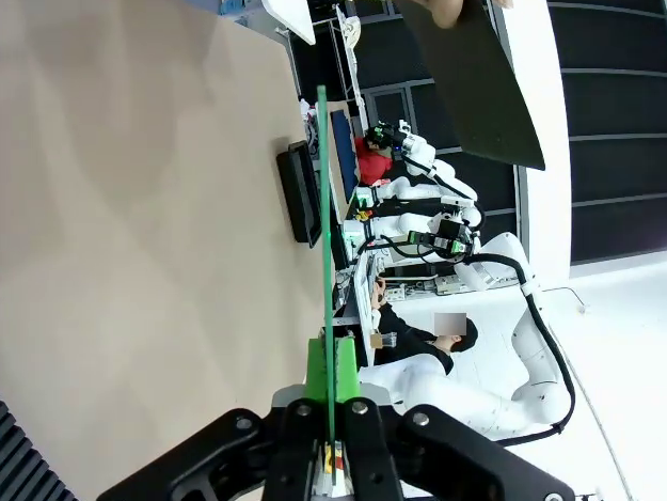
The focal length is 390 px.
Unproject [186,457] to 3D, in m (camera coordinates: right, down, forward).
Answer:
(-0.038, 0.053, 0.085)

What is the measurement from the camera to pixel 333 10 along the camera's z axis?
11.879 feet

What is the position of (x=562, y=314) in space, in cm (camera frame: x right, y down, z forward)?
(269.1, 74.2, 394.2)

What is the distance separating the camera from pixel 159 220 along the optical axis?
315 millimetres

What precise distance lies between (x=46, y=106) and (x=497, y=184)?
4929 mm

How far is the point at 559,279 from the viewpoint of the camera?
4.54 metres

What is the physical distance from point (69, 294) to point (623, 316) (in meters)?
4.94

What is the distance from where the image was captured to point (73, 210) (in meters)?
0.22

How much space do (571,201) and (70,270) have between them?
5265 mm

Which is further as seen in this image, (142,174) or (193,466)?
(142,174)

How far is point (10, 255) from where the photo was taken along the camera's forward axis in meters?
0.16

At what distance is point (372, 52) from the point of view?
13.604ft

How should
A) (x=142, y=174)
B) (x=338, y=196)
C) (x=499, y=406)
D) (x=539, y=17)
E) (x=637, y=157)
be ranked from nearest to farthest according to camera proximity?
1. (x=142, y=174)
2. (x=499, y=406)
3. (x=338, y=196)
4. (x=539, y=17)
5. (x=637, y=157)

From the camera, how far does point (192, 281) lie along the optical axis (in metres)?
0.36

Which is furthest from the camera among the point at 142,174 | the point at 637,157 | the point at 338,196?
the point at 637,157

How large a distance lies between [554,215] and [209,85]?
480.7 cm

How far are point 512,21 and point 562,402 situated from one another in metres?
4.28

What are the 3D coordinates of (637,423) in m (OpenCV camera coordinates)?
(2.581, 1.452, 2.295)

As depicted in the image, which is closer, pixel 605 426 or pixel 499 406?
pixel 499 406

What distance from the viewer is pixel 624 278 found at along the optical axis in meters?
4.19

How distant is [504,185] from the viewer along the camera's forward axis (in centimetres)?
450.6

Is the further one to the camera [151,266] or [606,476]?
[606,476]

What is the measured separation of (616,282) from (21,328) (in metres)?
5.63
